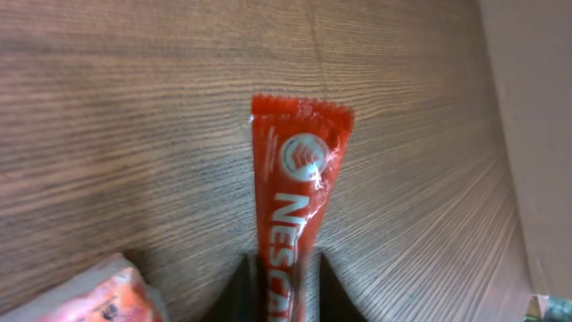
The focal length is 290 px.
Query: how far away is the point at (423, 292) from the camera in this shot
Round it.
Result: about 0.26 metres
Query: How far away from the viewer does the point at (130, 80) sit? Round it.
Result: about 0.12 metres
Query: Please compute the straight-line distance between the point at (130, 80) and the point at (287, 190). Round it.
Result: about 0.09 metres
Query: How far from the camera would you say the point at (474, 45) is? Round it.
Result: about 0.46 metres
Query: From this vantage point, how far off is the point at (458, 178)? Round it.
Result: about 0.35 metres
Query: The point at (163, 55) or the point at (287, 190), farther from camera?
Result: the point at (163, 55)
Query: What's the as-the-crow-flies distance from the point at (163, 55) to the point at (474, 45)? Round it.
Result: about 0.50 metres
Query: please estimate depth for the point at (289, 148)
Round it.
Result: about 0.08 metres
